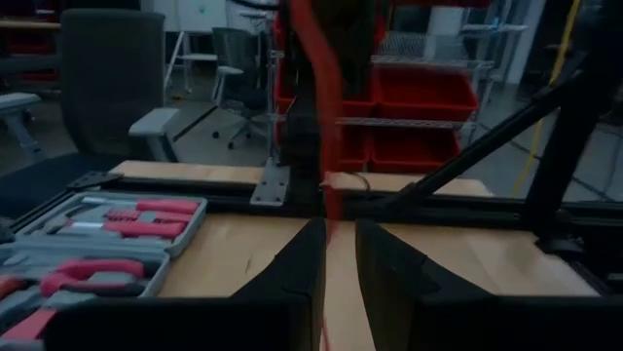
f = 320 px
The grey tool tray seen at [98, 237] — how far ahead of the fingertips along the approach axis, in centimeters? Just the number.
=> 24.6
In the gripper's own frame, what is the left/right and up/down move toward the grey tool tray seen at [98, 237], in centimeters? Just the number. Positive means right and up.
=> (-28.1, -14.8)
